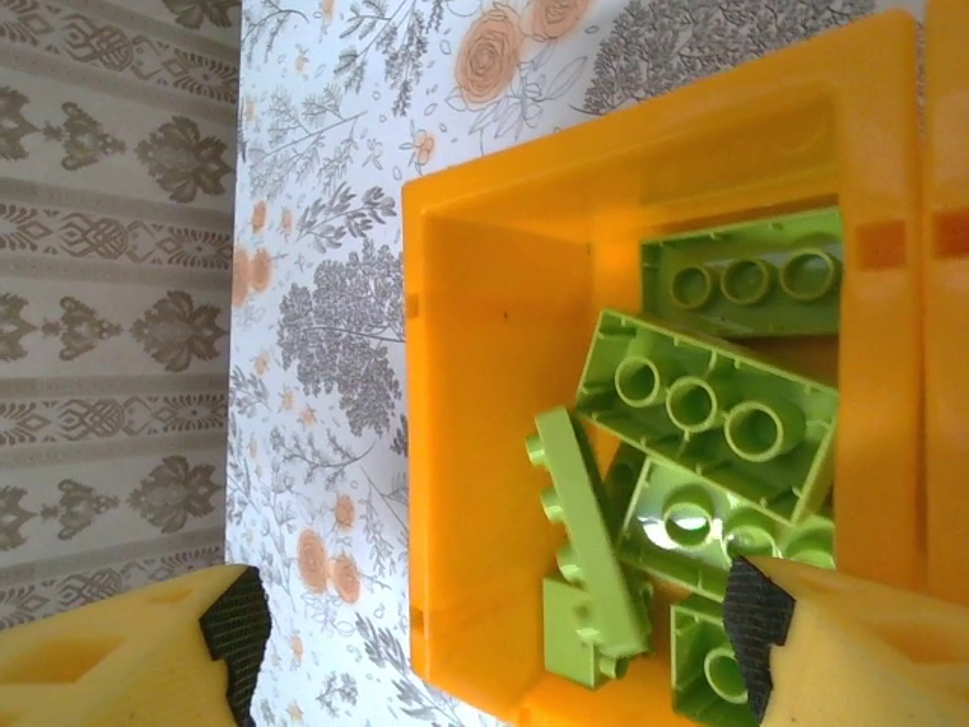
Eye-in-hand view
Q1. I need to center on the orange-yellow bin near (454, 379). Shift left or right?
A1. left

Q2. Determine the axial distance between the fingertips and the orange-yellow bin near (454, 379).
A2. 8.0 cm

